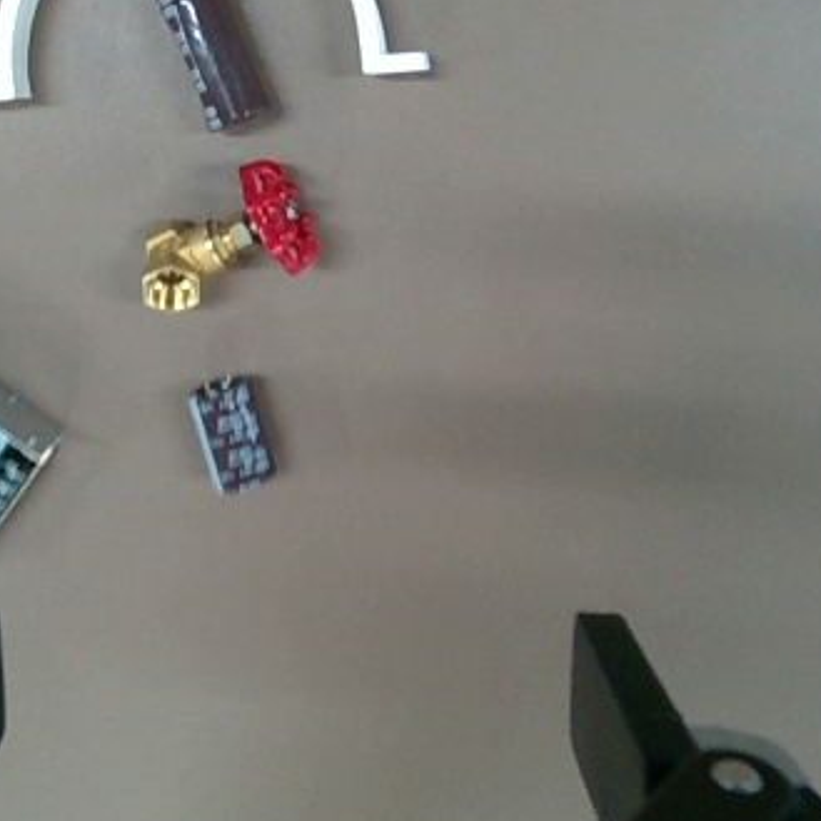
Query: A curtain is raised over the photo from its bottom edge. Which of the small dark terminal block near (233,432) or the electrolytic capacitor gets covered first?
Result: The small dark terminal block
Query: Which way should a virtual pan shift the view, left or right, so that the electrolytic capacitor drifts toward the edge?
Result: Right
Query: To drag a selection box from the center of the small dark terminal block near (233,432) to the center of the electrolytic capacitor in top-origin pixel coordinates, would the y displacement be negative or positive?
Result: Negative
